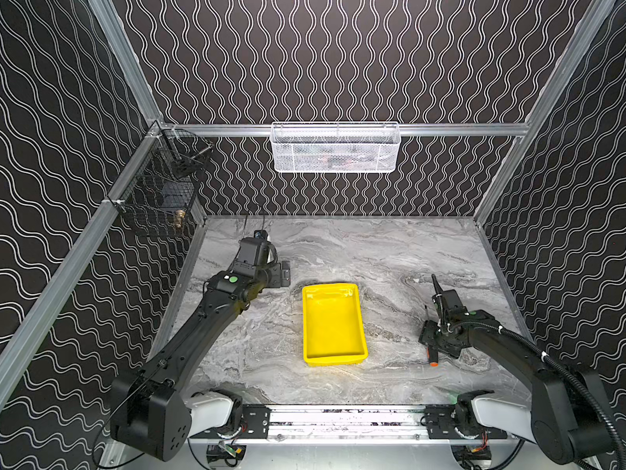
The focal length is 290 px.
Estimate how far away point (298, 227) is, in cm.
120.1
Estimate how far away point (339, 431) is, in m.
0.748
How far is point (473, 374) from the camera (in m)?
0.843
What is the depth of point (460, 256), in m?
1.109
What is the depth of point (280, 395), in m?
0.807
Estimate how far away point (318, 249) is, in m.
1.130
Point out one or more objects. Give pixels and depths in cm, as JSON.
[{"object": "aluminium corner frame post", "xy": [506, 174], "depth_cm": 106.7}, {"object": "aluminium linear base rail", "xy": [287, 424], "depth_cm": 76.8}]
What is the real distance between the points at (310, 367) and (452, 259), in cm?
65.4
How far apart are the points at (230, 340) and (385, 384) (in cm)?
47.8
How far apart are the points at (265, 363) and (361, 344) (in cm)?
28.9
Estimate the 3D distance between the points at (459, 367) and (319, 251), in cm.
59.7
